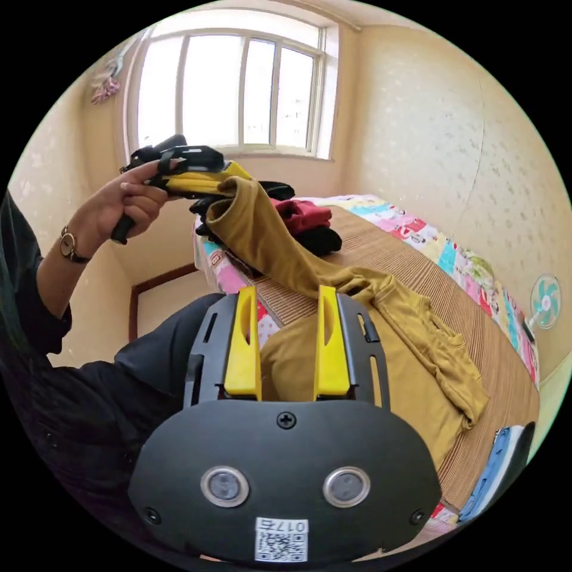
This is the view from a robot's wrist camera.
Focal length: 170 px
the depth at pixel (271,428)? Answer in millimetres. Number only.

43

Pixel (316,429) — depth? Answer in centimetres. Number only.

4.3

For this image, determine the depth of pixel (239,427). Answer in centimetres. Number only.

4.3

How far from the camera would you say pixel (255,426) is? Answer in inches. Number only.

1.7

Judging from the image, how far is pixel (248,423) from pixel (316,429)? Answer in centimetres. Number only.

2.2

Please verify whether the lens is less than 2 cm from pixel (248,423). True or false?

false

